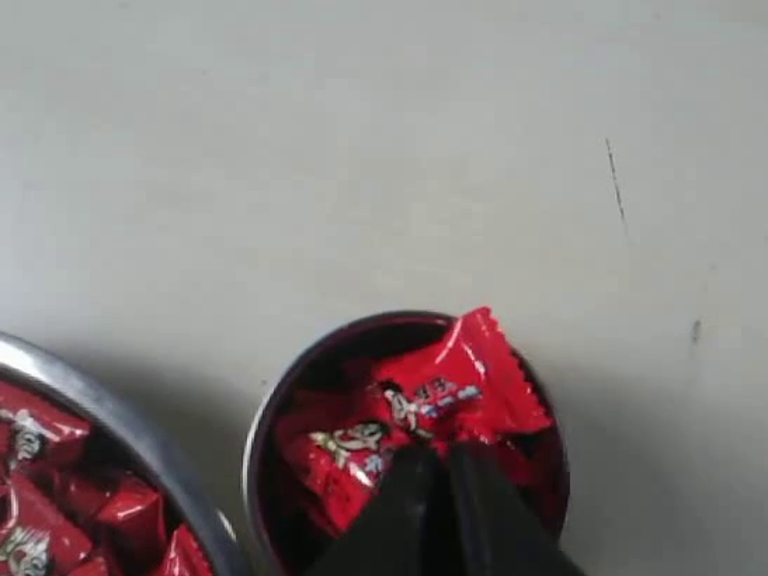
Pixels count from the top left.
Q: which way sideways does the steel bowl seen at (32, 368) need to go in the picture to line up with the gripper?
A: Right.
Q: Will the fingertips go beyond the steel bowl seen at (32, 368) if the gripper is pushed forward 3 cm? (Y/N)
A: N.
